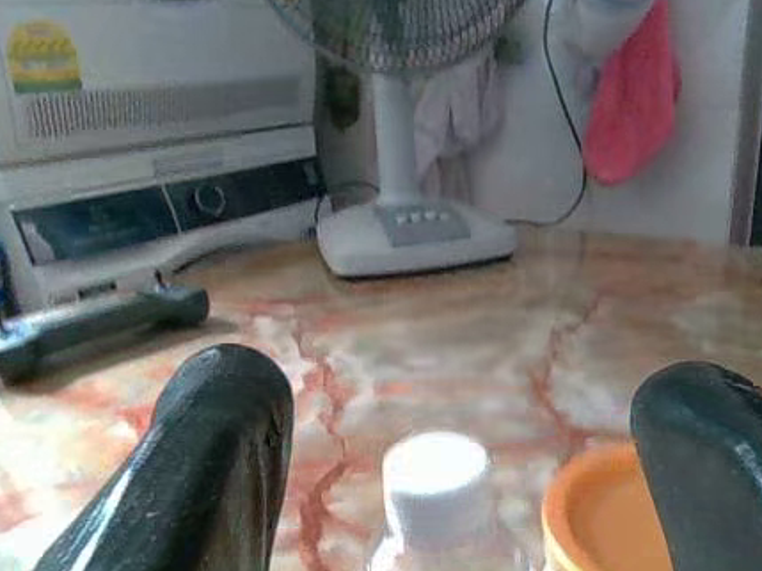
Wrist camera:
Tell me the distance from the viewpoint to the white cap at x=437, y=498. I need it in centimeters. 18.7
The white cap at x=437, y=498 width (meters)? 0.027
